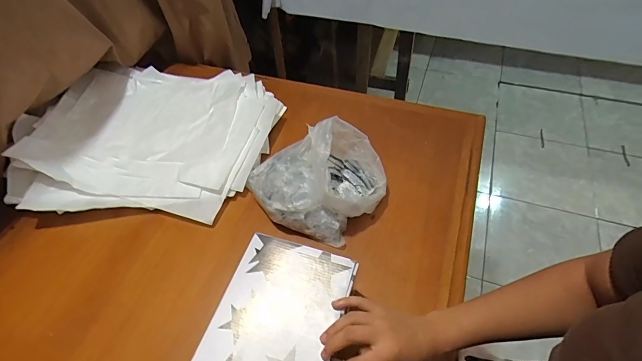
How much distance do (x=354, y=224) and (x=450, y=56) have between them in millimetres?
1586

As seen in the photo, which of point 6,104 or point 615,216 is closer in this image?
point 6,104

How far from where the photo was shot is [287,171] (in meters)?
0.584

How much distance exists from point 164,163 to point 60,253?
0.721 ft

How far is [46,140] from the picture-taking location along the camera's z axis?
2.199ft

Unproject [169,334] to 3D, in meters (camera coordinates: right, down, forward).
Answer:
(-0.229, 0.233, 0.541)

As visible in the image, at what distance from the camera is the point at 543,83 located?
1826 millimetres

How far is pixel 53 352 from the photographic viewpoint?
51.6 centimetres

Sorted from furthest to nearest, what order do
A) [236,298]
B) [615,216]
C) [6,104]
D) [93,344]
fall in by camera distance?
[615,216], [6,104], [93,344], [236,298]

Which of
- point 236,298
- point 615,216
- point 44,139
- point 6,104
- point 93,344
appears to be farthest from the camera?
point 615,216

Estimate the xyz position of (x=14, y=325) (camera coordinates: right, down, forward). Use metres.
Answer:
(-0.457, 0.216, 0.534)

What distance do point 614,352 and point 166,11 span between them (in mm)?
899

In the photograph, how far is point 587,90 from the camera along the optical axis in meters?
1.773

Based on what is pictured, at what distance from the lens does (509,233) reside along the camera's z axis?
4.450 feet

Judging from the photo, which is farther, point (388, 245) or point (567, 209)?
point (567, 209)

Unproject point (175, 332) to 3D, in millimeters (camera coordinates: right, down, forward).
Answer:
(-221, 230, 542)

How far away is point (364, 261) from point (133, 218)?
40.6 cm

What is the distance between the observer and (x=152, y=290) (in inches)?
22.56

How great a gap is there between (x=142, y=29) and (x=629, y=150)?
6.012 ft

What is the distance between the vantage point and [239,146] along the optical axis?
0.685m

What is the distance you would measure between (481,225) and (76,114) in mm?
1325

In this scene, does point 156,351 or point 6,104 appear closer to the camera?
point 156,351

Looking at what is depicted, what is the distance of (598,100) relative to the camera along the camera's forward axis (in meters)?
1.710
